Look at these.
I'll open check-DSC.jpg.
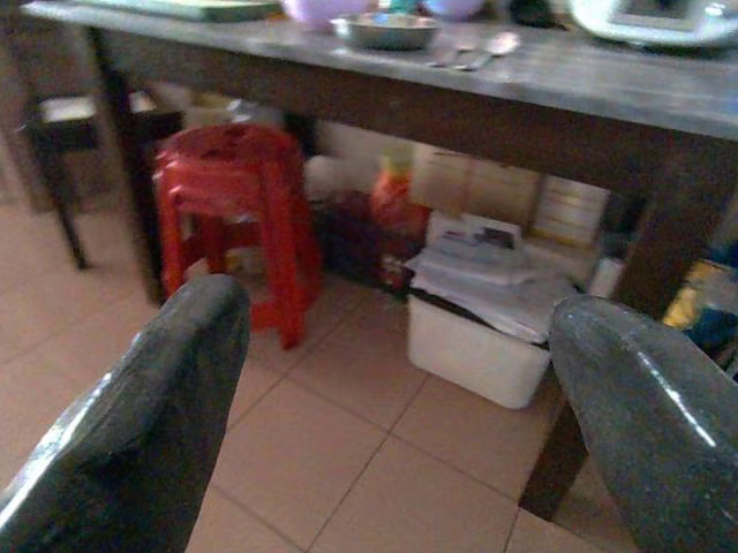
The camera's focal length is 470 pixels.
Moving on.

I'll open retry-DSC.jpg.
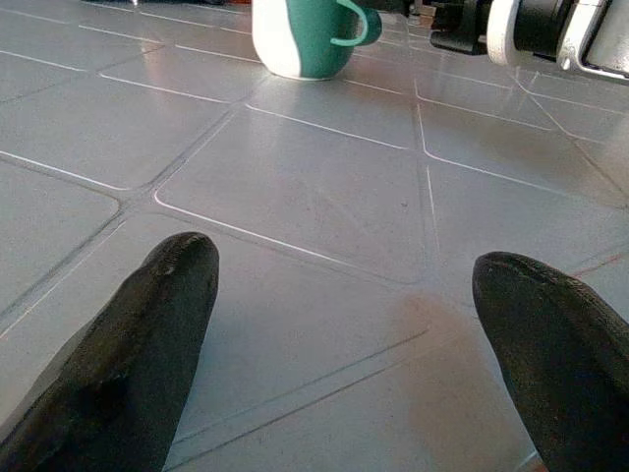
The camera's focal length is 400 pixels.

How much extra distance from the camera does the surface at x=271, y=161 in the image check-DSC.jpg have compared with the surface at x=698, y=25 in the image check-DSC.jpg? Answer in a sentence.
The surface at x=271, y=161 in the image check-DSC.jpg is farther by 23.7 cm.
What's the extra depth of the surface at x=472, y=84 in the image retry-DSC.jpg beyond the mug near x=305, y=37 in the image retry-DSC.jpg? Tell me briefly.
by 8.5 cm
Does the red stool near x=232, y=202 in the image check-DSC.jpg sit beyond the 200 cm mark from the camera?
nope
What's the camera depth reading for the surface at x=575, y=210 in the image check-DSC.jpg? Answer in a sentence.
I'd estimate 104.8 cm.
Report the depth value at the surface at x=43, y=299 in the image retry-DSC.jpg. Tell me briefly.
Around 10.6 cm.
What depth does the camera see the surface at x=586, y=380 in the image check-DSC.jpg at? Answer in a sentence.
Its depth is about 8.7 cm.
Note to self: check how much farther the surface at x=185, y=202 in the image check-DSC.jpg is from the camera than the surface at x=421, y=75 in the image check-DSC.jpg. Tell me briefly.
By about 42.2 cm.
